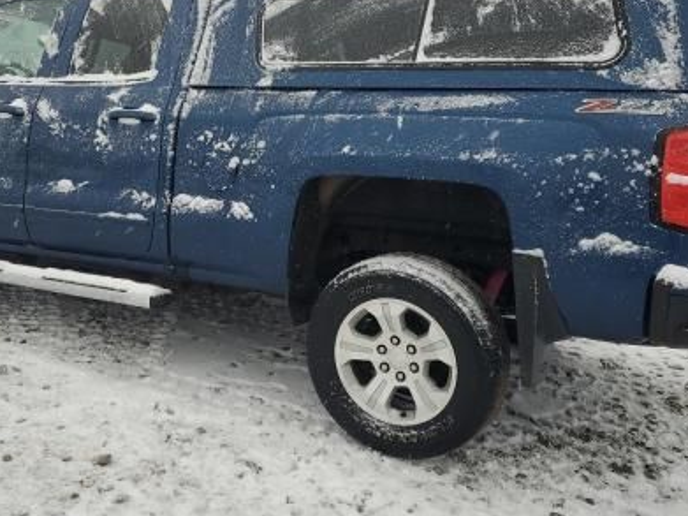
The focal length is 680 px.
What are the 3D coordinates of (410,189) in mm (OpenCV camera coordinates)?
(281, -296, 2933)

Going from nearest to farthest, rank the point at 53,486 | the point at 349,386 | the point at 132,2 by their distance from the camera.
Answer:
the point at 53,486
the point at 349,386
the point at 132,2

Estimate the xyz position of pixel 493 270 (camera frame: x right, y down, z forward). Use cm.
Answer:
(64, 5, 304)

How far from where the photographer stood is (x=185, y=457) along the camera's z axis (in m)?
2.60

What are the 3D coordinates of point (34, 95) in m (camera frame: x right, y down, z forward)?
(-1.59, -0.83, 3.30)

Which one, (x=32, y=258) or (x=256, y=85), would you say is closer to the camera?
(x=256, y=85)

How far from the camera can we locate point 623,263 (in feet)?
7.90

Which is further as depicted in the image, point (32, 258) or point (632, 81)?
point (32, 258)

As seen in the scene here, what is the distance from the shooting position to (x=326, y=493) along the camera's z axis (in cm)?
248

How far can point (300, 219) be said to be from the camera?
288cm

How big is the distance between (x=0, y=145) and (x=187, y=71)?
1.15m

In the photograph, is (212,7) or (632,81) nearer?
(632,81)

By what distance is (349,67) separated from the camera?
9.06ft

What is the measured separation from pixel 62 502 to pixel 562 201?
6.47ft

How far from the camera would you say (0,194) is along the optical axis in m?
3.39

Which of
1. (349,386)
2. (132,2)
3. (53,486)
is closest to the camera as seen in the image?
(53,486)

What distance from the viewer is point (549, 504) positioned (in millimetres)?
2606

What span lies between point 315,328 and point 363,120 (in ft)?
2.82

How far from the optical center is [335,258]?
326cm

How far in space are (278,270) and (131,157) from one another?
2.92 feet

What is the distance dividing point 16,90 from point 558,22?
262cm

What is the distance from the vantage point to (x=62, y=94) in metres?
3.24

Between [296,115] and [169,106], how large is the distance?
2.12 feet
